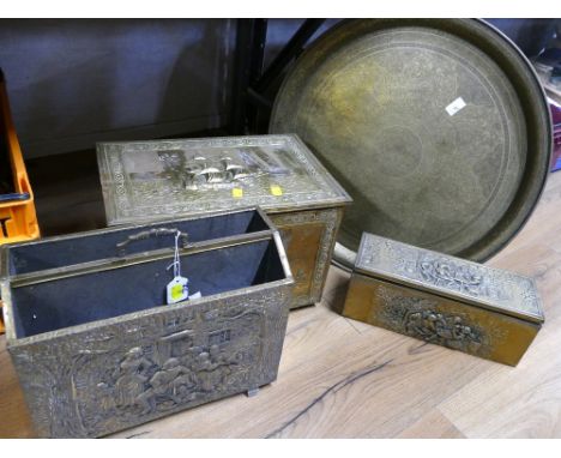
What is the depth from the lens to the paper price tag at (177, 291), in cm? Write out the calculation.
Edge pixels: (177, 275), (177, 302)
True size parallel to the image plane ≈ 5.1 cm
Size in pixels = 302 − 275 = 27 px
Focal length ≈ 480 px
Depth = focal length × true size ÷ size in pixels = 480 × 5.1 ÷ 27 = 90.7 cm
